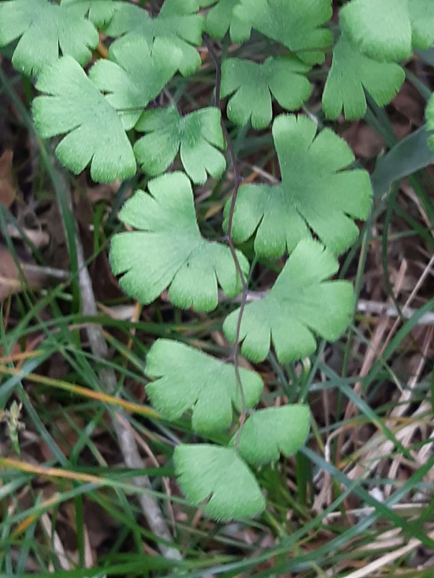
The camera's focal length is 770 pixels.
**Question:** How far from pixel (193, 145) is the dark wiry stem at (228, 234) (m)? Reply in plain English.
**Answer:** My estimate is 0.011 metres.

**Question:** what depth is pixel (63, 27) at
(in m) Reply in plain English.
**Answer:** Approximately 0.092 metres.

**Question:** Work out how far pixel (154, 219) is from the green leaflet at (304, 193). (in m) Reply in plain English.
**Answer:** Somewhere around 0.018 metres.

